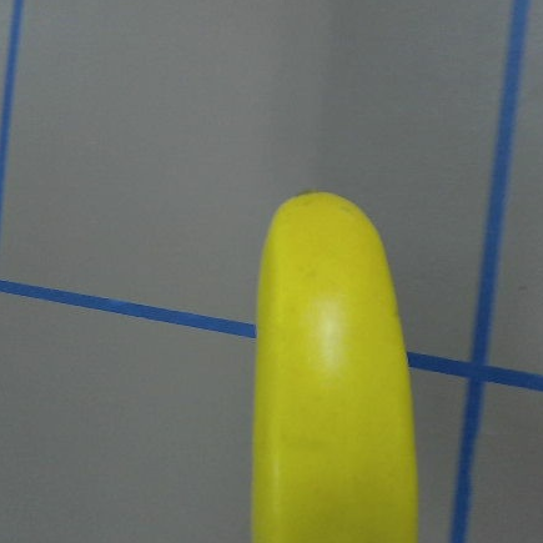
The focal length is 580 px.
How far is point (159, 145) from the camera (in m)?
0.445
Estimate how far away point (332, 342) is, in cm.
12.7
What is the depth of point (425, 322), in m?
0.379
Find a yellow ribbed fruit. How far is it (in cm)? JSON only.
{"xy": [335, 464], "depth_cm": 11.7}
